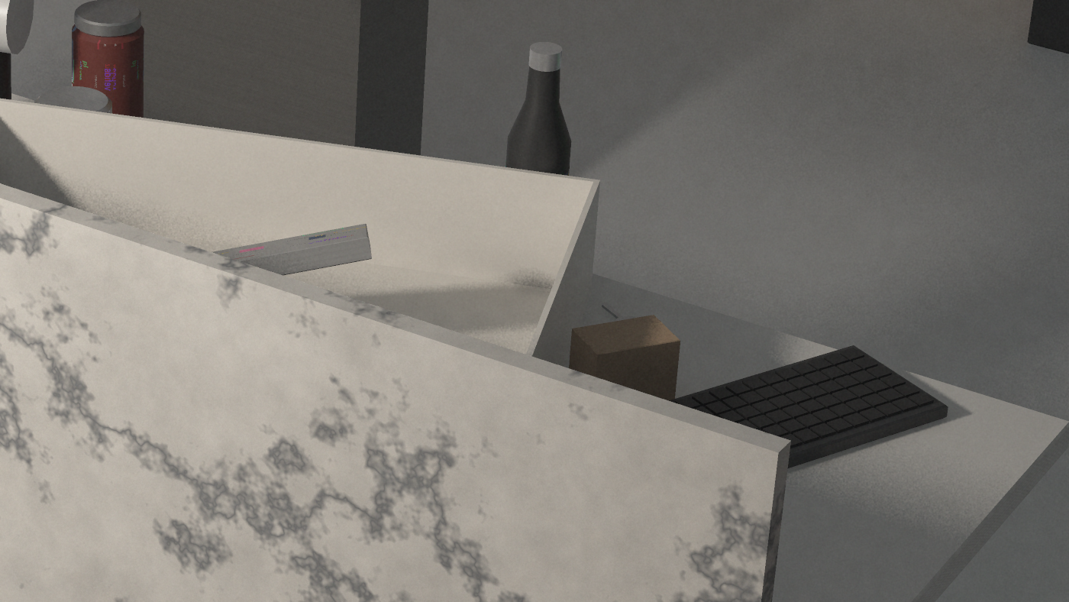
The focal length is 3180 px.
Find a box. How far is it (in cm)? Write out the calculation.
Pixel: (628, 354)
Opposite edges: (572, 329), (677, 363)
Size in pixels = √((677 − 572)² + (363 − 329)²) = 110 px
Physical size ≈ 9.7 cm
Distance from the camera = focal length × physical size ÷ size in pixels = 3180 × 9.7 ÷ 110 = 280.4 cm
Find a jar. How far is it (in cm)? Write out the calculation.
Pixel: (110, 53)
Opposite edges: (72, 58), (143, 58)
Size in pixels = 143 − 72 = 71 px
Physical size ≈ 7.0 cm
Distance from the camera = focal length × physical size ÷ size in pixels = 3180 × 7.0 ÷ 71 = 313.5 cm
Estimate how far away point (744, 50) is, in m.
5.92
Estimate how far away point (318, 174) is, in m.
3.00
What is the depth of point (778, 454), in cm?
214.3
